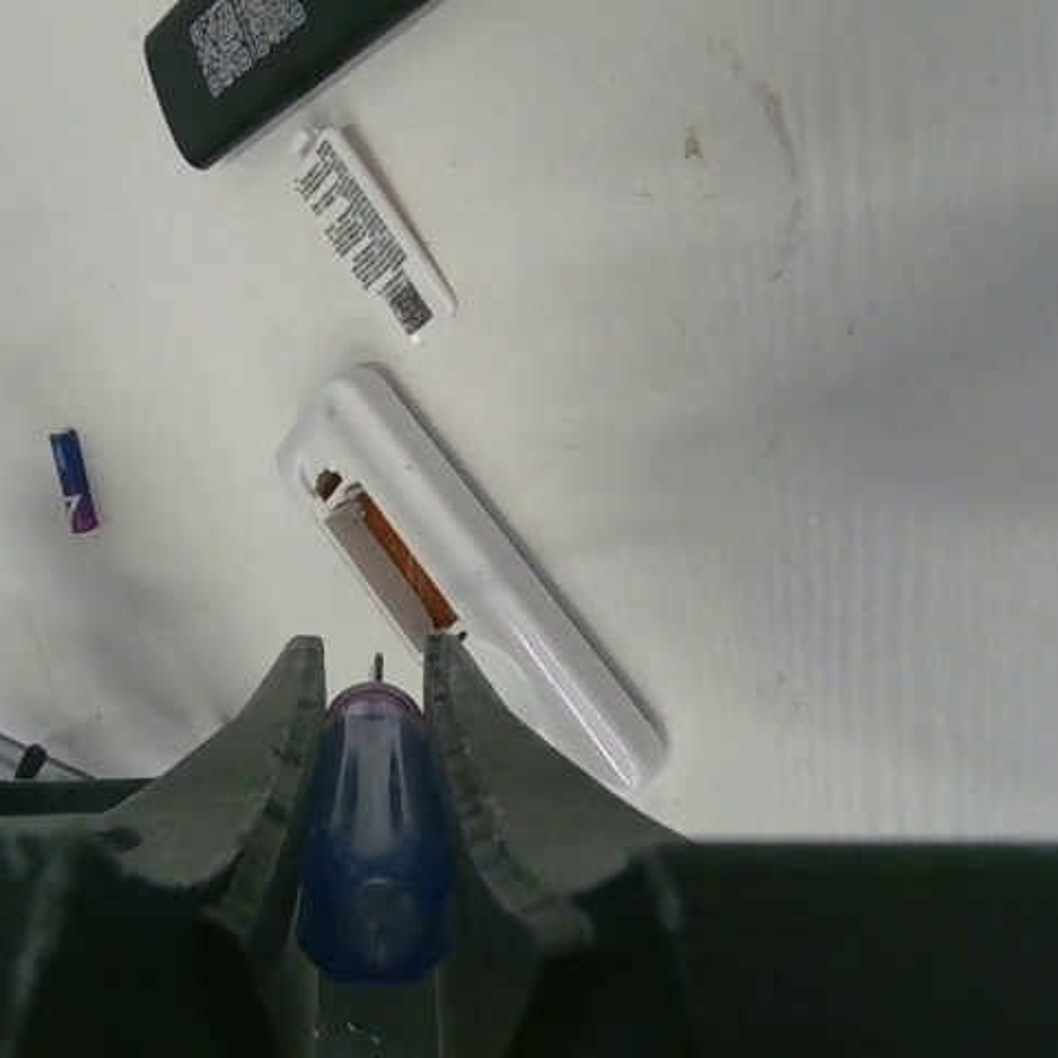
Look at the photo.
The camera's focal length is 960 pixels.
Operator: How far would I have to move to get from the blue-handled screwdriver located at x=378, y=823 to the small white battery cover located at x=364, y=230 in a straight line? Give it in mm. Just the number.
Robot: 181
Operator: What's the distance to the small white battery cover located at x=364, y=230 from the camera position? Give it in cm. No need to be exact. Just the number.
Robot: 24
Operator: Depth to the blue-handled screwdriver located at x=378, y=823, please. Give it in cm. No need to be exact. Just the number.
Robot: 10
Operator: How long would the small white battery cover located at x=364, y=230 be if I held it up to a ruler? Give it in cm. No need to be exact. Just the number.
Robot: 6
